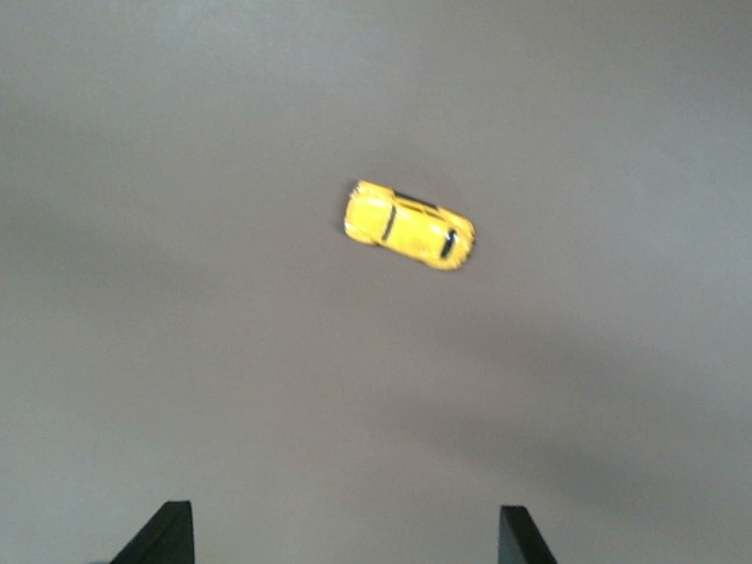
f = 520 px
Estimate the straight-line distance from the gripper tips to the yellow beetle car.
approx 29.0 cm

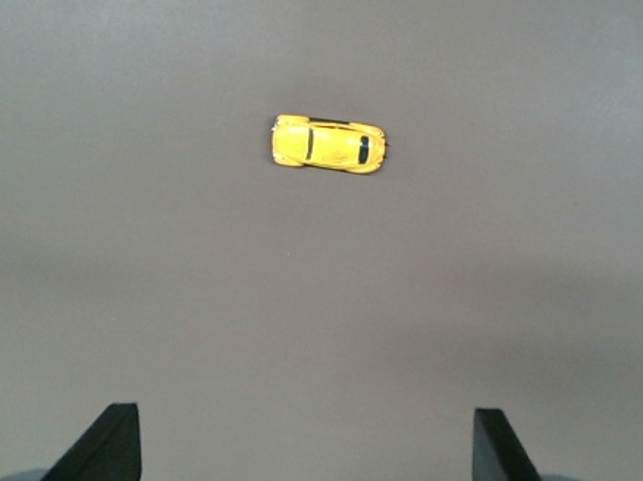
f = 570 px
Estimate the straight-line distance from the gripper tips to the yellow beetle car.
approx 37.9 cm

